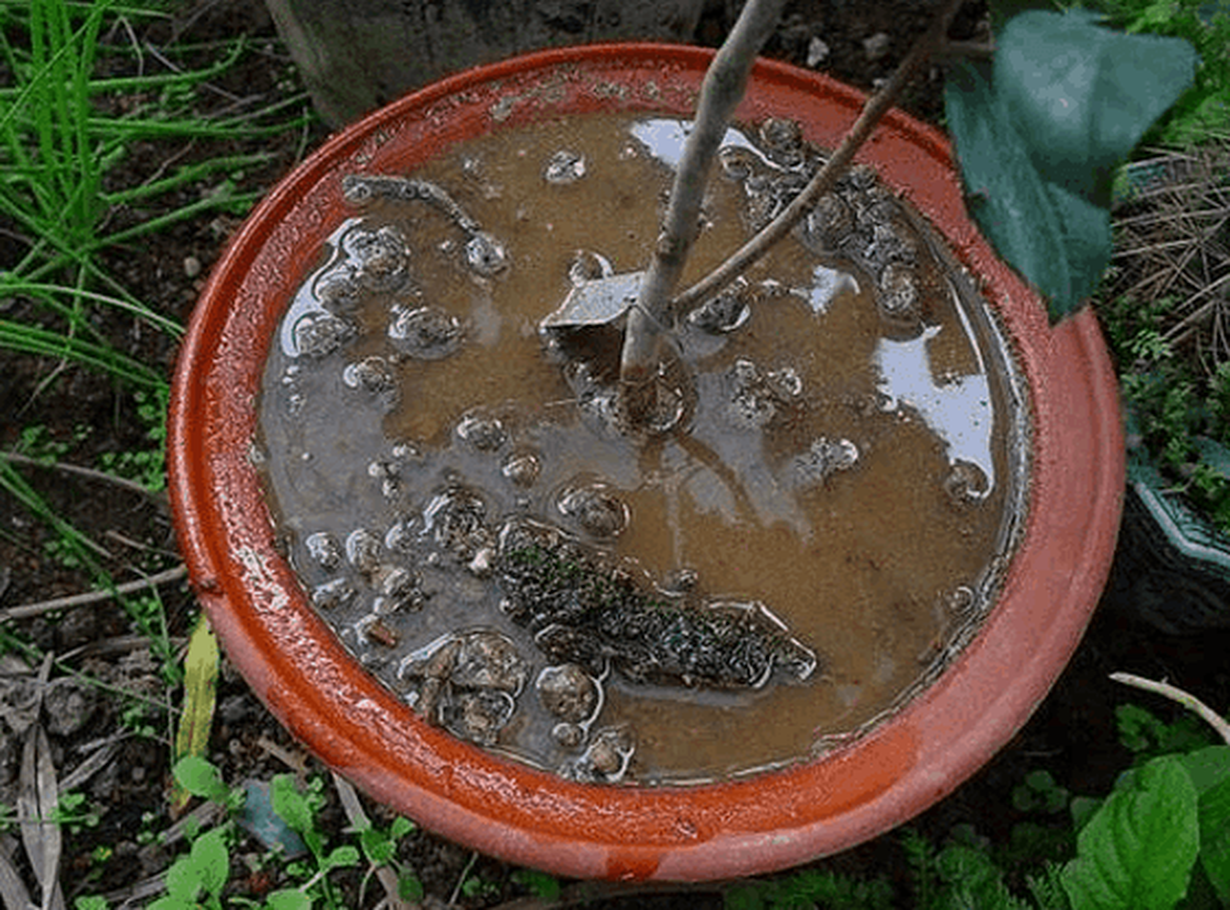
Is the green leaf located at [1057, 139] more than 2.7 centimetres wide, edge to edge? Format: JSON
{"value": true}
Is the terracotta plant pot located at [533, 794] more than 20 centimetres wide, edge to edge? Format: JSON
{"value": true}
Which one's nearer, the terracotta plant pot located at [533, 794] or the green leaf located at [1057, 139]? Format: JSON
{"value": "green leaf"}
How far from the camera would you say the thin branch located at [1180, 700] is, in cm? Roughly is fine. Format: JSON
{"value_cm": 82}
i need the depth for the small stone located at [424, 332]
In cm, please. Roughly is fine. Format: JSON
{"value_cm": 89}
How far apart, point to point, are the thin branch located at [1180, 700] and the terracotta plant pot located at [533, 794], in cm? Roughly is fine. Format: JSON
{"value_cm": 23}
